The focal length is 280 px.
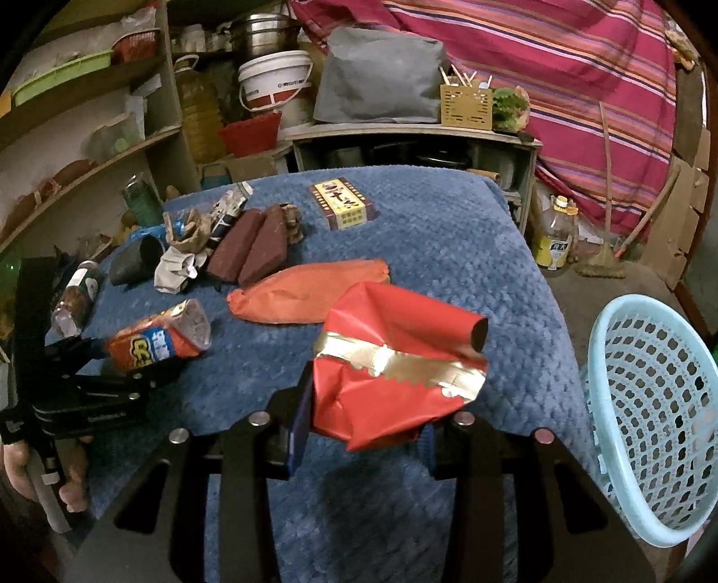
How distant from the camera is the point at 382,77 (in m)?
0.639

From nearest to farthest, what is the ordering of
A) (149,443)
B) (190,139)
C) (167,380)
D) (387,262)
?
1. (149,443)
2. (167,380)
3. (387,262)
4. (190,139)

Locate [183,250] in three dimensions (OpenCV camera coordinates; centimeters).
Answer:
(-19.5, -4.9, 25.9)

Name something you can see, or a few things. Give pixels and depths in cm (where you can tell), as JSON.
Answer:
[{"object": "crumpled red paper", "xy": [395, 377], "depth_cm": 9.4}, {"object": "pale blue basket", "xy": [651, 404]}]

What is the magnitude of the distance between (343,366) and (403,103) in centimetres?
84.5

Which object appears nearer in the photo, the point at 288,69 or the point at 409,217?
the point at 409,217

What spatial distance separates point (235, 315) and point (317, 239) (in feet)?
0.445

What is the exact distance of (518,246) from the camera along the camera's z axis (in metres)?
0.255

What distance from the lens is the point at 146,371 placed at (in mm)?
151

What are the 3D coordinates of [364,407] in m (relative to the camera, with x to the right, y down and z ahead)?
(0.001, 0.039, 0.090)

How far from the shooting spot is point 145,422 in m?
0.143

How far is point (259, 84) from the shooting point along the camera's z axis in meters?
0.760

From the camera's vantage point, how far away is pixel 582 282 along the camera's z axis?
90.3 cm

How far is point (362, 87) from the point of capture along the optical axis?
69.0 cm

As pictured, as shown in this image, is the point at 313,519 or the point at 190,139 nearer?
the point at 313,519

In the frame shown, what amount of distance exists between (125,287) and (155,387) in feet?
0.758

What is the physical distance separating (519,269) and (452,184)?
0.690ft

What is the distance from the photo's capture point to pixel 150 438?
0.134 m
